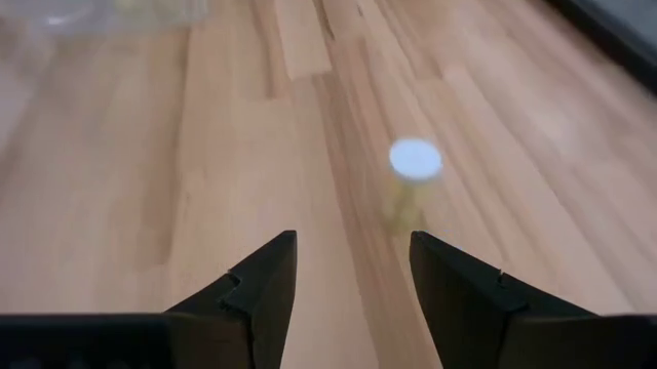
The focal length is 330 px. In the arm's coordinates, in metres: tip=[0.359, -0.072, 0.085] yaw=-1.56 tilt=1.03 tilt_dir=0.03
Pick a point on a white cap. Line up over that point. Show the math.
White cap: at (416, 159)
Where the gripper would land: (350, 323)
Error right in the picture: about 0.033 m
Error up in the picture: about 0.060 m
Picture right, in the arm's axes = (cos(yaw), sin(yaw)) = (cos(-1.56), sin(-1.56)) = (0.011, -1.000)
Picture up, in the arm's axes = (-sin(yaw), cos(yaw)) = (1.000, 0.011)
Move = error right * picture right + error up * picture up = 0.033 * (0.011, -1.000) + 0.060 * (1.000, 0.011) = (0.060, -0.032) m
New position = tip + move = (0.359, -0.072) + (0.060, -0.032) = (0.419, -0.104) m
Length of the move = sqrt(0.060^2 + (-0.032)^2) = 0.068 m
Lined up before moving (within 0.02 m)? 0.068 >= 0.02, so no
